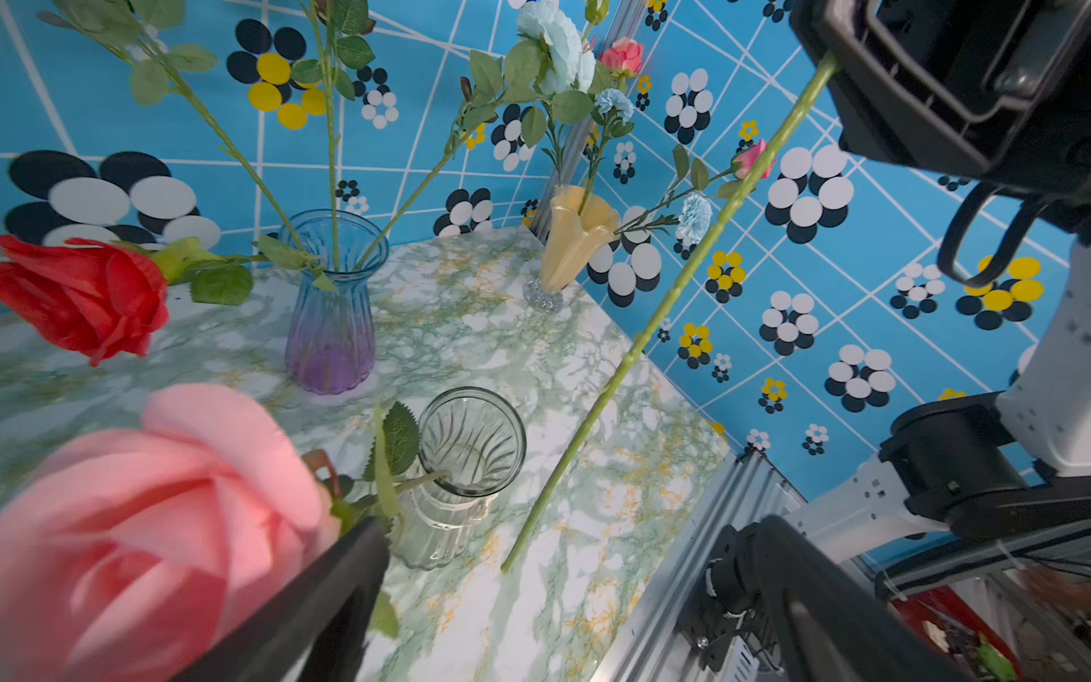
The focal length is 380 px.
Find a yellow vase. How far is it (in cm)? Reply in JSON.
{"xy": [581, 235], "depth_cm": 66.3}
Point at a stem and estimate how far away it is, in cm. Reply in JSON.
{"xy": [827, 67], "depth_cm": 12.0}
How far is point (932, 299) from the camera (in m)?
0.582
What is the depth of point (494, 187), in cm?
85.8
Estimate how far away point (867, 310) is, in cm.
64.0
